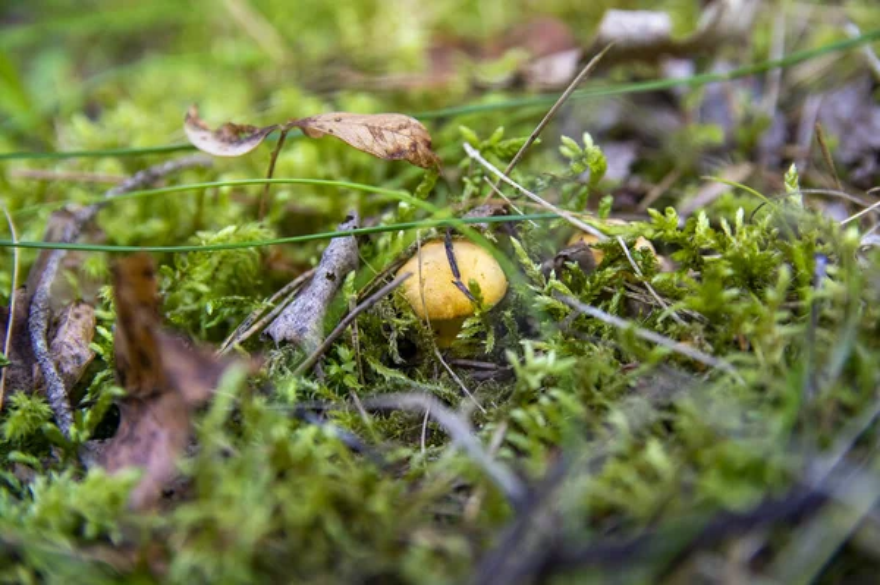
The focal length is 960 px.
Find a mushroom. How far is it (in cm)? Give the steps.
Position in the image: (445, 289)
Edge pixels: (412, 308), (495, 260)
Size in pixels = √((495 - 412)² + (308 - 260)²) = 96 px
True size ≈ 1.8 cm
Depth = focal length · true size / size in pixels = 960 · 1.8 / 96 = 18.0 cm
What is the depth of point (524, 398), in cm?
17.2
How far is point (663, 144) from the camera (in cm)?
25.2
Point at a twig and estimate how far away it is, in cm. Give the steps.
Position in the image: (52, 271)
Edge pixels: (49, 403), (145, 169)
Size in pixels = √((145 - 49)² + (403 - 169)²) = 253 px
True size ≈ 5.1 cm
Depth = focal length · true size / size in pixels = 960 · 5.1 / 253 = 19.4 cm
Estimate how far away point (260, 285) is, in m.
0.210
